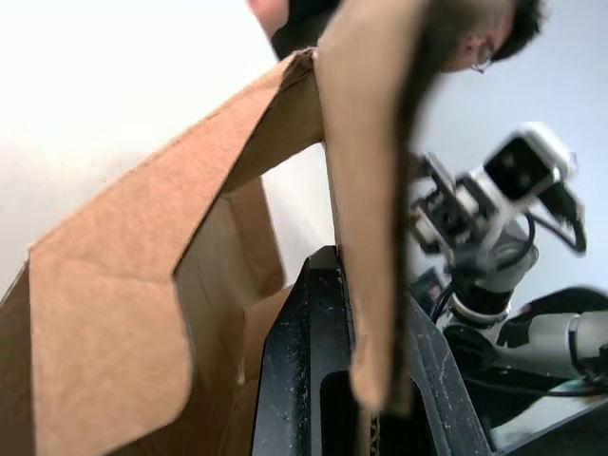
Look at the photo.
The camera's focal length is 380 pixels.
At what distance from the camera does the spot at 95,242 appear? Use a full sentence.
The spot at 95,242 appears at a camera distance of 54 millimetres.
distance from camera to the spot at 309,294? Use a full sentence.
From the lens, the spot at 309,294 is about 71 millimetres away.
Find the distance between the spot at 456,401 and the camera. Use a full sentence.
Relative to the camera, the spot at 456,401 sits at a depth of 59 millimetres.
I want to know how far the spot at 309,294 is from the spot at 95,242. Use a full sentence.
As the crow flies, the spot at 309,294 to the spot at 95,242 is 37 millimetres.
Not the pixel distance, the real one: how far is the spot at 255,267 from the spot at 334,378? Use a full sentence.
The straight-line distance between the spot at 255,267 and the spot at 334,378 is 116 millimetres.
